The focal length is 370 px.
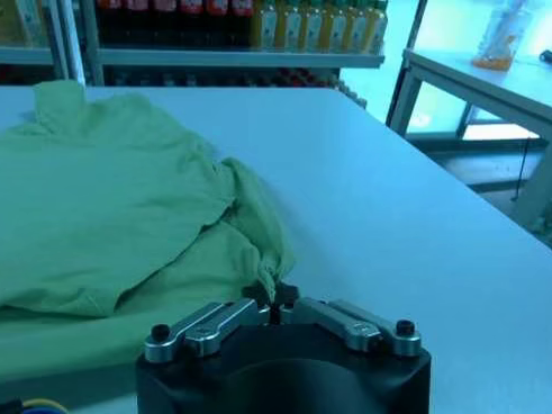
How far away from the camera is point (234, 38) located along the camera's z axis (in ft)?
3.087

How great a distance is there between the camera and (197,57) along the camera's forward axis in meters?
0.875

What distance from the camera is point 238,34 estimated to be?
3.078ft

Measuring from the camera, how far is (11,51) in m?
0.804
